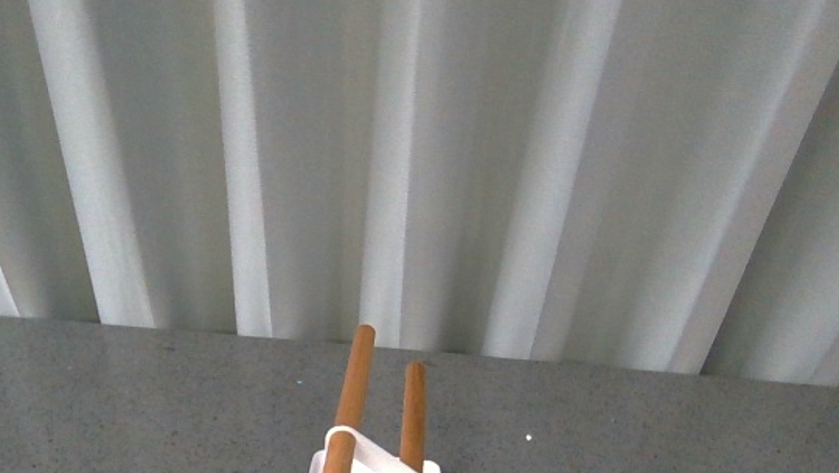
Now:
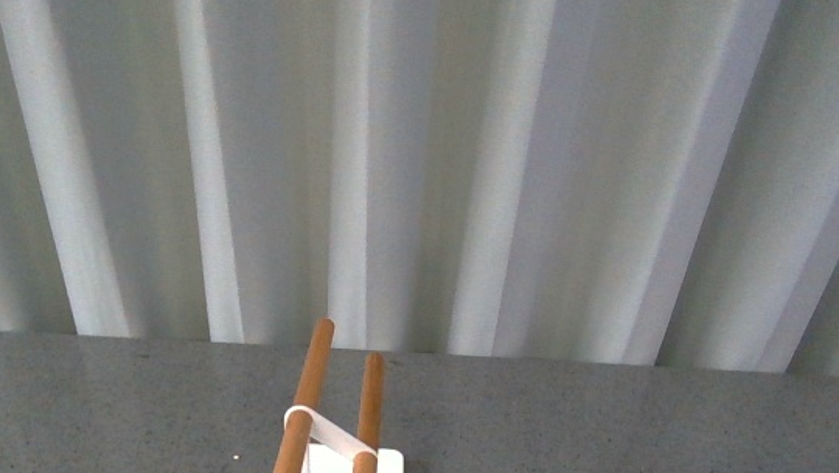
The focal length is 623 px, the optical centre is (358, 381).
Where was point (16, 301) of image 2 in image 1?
[39, 287]
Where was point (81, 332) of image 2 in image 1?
[105, 321]
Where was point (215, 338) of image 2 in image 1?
[242, 331]
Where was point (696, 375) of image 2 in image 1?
[745, 387]
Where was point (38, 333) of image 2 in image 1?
[61, 321]
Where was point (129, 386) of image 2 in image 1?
[154, 381]
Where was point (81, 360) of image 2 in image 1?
[105, 351]
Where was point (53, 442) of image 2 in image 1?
[76, 441]
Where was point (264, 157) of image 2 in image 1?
[301, 146]
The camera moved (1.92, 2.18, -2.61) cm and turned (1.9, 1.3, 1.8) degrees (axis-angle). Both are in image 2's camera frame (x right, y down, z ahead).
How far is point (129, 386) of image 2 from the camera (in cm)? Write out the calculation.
Match in image 1: (154, 381)
Lens distortion: small
Corrected for the turn = (154, 381) rotated by (-1.9, -1.3, -1.8) degrees = (139, 408)
Disparity in y = 408 - 386 = 22 px
Pixels from centre = 408 - 381 = 27 px
Depth = (focal length * move down - pixels from centre * move ahead) / disparity = (623 * 2.18 - 27 * (-2.61)) / 22 = (1358.14 - (-70.47)) / 22 = 1428.61 / 22 = 64.9 cm
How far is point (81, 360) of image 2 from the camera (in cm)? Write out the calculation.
Match in image 1: (105, 351)
Lens distortion: small
Corrected for the turn = (105, 351) rotated by (-1.9, -1.3, -1.8) degrees = (88, 380)
Disparity in y = 380 - 360 = 20 px
Pixels from centre = 380 - 381 = -1 px
Depth = (focal length * move down - pixels from centre * move ahead) / disparity = (623 * 2.18 - (-1) * (-2.61)) / 20 = (1358.14 - 2.61) / 20 = 1355.53 / 20 = 67.8 cm
